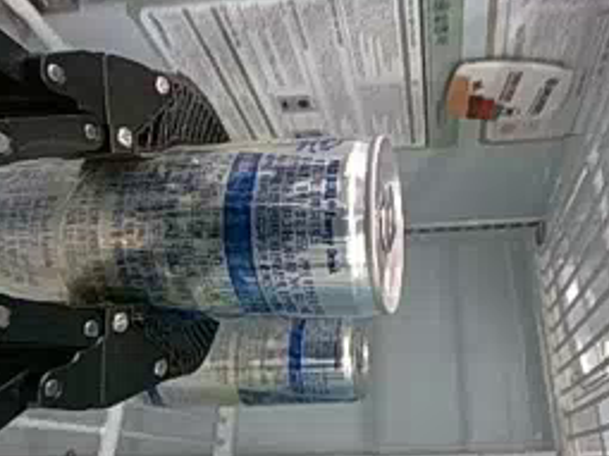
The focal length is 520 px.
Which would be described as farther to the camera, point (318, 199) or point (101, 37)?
point (101, 37)

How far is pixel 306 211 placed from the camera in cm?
14.4

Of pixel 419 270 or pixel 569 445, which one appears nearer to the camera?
pixel 569 445

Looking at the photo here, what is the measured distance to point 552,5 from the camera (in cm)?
23.7

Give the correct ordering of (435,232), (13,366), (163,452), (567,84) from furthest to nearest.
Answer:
(435,232) → (163,452) → (567,84) → (13,366)

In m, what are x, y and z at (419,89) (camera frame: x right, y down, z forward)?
(0.068, -0.082, 0.300)

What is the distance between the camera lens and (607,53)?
0.260 m

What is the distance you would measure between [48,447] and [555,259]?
1.546 feet

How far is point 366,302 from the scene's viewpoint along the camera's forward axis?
14.7cm

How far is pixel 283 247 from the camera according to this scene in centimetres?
14.5

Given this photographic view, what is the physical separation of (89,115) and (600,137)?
0.854 ft

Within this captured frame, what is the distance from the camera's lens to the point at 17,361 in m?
0.127

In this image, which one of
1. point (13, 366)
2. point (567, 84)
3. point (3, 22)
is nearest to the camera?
point (13, 366)

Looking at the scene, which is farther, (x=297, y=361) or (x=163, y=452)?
(x=163, y=452)

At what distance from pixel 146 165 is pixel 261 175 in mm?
35

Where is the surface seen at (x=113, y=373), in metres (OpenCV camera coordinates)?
(-0.048, 0.038, 0.143)

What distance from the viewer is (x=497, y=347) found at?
1.445 ft

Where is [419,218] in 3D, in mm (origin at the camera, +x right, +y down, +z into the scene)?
(101, -8, 446)

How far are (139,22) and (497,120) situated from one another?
209mm

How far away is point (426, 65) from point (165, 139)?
0.170 m

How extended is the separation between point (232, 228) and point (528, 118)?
23.7 centimetres

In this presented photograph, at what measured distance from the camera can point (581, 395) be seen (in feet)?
1.198

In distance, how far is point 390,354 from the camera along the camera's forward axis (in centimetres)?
46.4
